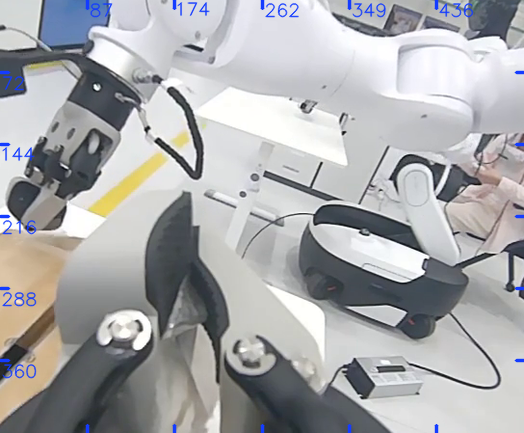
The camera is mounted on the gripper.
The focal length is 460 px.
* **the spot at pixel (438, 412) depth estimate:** 5.9 feet
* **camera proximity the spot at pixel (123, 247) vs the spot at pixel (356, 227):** the spot at pixel (123, 247)
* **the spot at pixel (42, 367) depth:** 1.0 feet
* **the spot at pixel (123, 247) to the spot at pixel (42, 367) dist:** 0.8 feet
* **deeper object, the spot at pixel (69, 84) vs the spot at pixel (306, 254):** the spot at pixel (69, 84)
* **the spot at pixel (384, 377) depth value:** 5.7 feet
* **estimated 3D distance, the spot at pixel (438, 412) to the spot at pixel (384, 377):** 0.9 feet
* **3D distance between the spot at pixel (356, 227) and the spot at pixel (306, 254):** 0.8 feet
